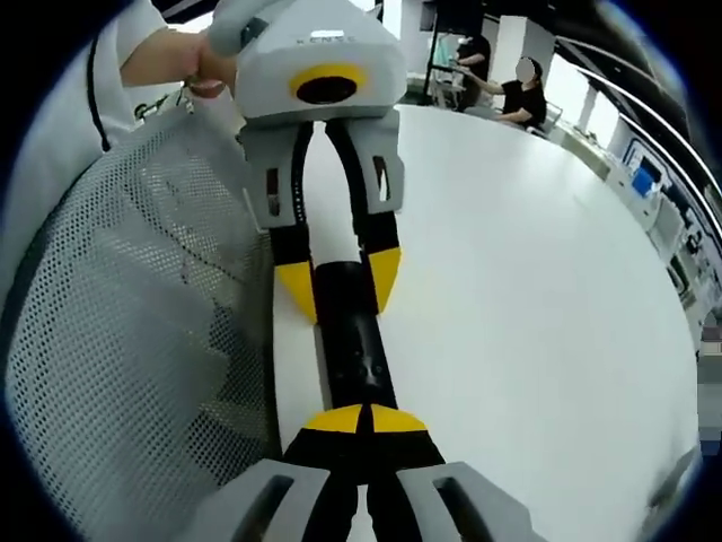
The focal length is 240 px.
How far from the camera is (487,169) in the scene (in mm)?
324

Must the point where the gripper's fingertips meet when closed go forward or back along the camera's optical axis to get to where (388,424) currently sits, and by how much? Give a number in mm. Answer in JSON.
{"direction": "back", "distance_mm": 43}

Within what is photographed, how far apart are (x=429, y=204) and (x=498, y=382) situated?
195 mm

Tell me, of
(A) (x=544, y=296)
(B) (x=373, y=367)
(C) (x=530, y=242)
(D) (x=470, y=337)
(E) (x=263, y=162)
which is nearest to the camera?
(E) (x=263, y=162)

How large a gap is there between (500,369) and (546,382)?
2.03 inches

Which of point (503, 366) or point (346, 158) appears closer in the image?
point (346, 158)

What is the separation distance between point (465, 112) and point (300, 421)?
7.158 feet

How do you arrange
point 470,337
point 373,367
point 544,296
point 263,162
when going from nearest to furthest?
1. point 263,162
2. point 373,367
3. point 470,337
4. point 544,296

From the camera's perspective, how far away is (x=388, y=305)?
17.7 cm

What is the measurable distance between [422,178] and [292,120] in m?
0.226

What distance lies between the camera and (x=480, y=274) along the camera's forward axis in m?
0.197

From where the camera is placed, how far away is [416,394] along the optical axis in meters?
0.142

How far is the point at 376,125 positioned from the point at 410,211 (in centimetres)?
13.8

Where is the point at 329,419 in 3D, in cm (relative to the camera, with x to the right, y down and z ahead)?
(-1.4, 5.5, 8.9)

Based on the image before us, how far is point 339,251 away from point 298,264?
0.235ft

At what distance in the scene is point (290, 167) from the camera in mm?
113

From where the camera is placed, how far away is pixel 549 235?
0.791 ft

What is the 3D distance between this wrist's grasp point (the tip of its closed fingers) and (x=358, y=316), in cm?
5.1

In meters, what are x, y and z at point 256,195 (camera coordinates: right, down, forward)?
(-0.060, -0.053, 0.118)

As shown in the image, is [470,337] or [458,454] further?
[470,337]

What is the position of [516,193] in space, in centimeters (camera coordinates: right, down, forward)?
(23.6, -14.7, 28.9)

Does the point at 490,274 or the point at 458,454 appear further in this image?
the point at 490,274

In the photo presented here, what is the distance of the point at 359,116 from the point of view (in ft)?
0.339

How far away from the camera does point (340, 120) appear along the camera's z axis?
4.15 inches

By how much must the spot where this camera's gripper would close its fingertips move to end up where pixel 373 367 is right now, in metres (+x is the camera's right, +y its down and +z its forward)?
(-0.004, -0.007, 0.015)

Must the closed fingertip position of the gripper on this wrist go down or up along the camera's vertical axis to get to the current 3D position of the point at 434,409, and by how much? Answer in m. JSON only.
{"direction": "down", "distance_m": 0.022}

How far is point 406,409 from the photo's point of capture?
0.136m
